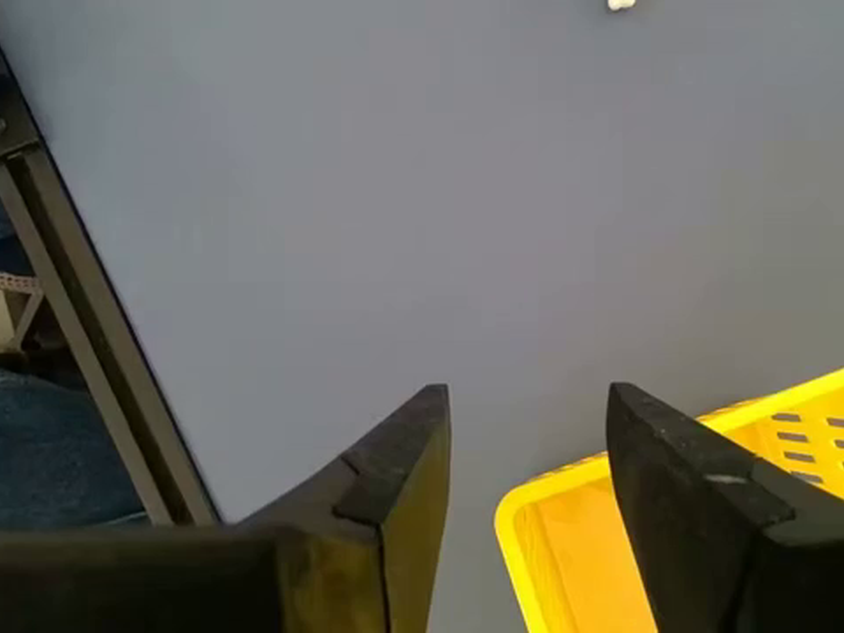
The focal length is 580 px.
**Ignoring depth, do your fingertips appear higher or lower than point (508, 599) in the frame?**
In the frame, the fingertips appear higher than point (508, 599).

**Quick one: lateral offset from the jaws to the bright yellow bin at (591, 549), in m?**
From here, 0.028 m right.

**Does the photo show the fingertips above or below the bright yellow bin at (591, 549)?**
In the photo, the fingertips are above the bright yellow bin at (591, 549).

